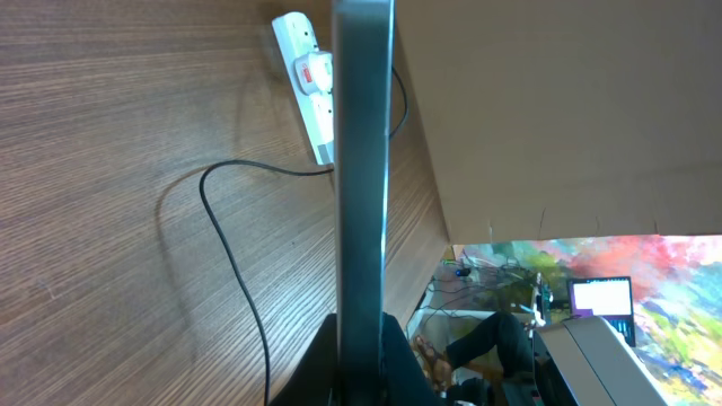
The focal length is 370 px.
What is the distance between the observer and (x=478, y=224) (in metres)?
0.914

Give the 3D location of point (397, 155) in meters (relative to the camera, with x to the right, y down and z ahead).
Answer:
(0.073, -0.101, 0.754)

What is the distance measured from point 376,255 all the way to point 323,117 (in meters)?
0.468

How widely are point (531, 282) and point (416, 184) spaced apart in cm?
178.8

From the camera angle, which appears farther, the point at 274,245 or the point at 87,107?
the point at 274,245

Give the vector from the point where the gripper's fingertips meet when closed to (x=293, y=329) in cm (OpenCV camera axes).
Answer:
(-8.6, 12.6, 36.8)

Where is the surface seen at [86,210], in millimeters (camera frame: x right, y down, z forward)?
(-217, 5, 285)

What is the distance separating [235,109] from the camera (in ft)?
1.361

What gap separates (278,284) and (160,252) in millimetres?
152

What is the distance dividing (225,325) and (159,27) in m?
0.302

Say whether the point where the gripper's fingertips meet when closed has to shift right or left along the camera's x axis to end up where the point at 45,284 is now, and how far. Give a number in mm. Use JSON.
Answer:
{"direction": "left", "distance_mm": 226}

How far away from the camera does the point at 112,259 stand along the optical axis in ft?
0.974

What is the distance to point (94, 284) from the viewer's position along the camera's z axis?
285 millimetres

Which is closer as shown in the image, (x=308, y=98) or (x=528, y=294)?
(x=308, y=98)

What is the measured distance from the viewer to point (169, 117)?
13.71 inches

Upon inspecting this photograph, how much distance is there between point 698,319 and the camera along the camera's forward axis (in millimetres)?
2011

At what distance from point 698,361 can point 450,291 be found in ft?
4.733

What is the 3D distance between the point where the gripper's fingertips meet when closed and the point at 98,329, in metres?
0.288

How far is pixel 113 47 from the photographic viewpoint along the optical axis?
1.021 ft

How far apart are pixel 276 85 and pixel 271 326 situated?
303 millimetres

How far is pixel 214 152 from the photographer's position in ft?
1.275

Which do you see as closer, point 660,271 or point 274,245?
point 274,245

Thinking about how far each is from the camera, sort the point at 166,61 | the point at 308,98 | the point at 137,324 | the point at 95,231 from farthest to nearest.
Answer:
the point at 308,98
the point at 166,61
the point at 137,324
the point at 95,231

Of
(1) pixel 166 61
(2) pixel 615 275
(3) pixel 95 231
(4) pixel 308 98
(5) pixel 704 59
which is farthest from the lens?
(2) pixel 615 275

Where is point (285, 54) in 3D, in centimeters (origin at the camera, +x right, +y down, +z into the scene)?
(-10.1, -19.9, 48.4)

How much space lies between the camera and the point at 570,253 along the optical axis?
2.232m

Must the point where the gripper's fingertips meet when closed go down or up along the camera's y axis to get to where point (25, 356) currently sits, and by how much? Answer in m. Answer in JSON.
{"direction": "down", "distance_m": 0.071}
